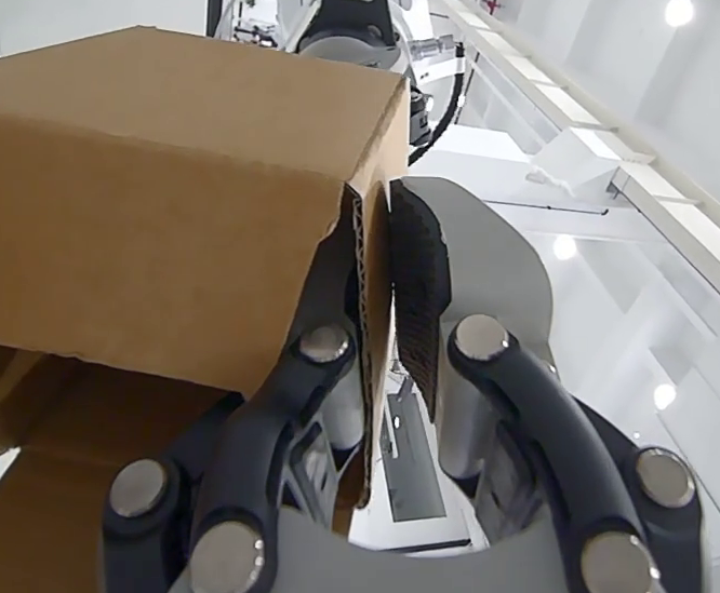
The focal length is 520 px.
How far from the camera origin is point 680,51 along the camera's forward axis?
4.854 metres

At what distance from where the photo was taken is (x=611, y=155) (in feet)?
14.749

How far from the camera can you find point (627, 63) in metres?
5.518

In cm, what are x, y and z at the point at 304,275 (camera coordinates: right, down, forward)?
(-1.2, -0.4, 10.6)

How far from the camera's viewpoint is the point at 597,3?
581.1 cm

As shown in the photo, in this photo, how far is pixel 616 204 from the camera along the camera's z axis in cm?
497.2

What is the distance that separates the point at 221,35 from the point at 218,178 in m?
0.964

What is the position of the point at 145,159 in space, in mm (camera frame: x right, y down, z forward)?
(-45, -28, 109)

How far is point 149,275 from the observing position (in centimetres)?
11.9

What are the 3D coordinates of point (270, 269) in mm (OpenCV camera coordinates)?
(-20, -5, 114)

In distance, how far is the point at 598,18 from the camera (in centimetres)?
586.2

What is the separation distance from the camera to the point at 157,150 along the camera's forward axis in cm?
10.8

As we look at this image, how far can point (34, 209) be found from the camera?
0.117 meters
